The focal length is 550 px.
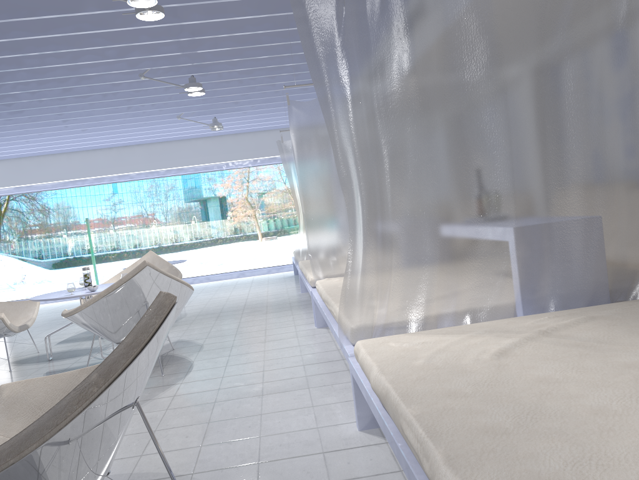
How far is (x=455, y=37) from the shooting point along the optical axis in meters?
2.35

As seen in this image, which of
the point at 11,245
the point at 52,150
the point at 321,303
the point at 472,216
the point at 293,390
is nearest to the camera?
the point at 472,216

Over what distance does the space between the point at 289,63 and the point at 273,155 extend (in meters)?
3.91

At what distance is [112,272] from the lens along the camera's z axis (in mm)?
11014

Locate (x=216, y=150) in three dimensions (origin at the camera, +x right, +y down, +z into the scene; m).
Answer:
(-1.74, -1.52, 9.37)

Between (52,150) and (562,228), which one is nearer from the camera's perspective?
(562,228)

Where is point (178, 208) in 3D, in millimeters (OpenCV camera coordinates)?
(-2820, -632, 11091)

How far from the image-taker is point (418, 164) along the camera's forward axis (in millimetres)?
2335

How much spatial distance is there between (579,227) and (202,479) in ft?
6.13

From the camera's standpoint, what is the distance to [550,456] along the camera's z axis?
3.44ft

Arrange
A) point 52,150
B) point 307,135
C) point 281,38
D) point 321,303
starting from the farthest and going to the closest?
point 52,150 > point 281,38 > point 307,135 > point 321,303

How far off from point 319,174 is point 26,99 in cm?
338

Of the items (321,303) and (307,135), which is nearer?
(321,303)

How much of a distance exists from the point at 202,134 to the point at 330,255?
552 cm

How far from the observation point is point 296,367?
11.1 feet

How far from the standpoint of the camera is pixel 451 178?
7.74 feet

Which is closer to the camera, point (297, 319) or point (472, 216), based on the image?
point (472, 216)

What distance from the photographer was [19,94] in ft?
18.7

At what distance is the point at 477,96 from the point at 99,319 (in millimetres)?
2725

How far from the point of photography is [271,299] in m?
6.52

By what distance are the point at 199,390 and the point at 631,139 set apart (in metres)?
2.55

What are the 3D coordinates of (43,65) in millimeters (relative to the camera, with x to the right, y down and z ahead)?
(-2352, -1486, 4713)

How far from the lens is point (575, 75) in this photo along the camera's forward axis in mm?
2380
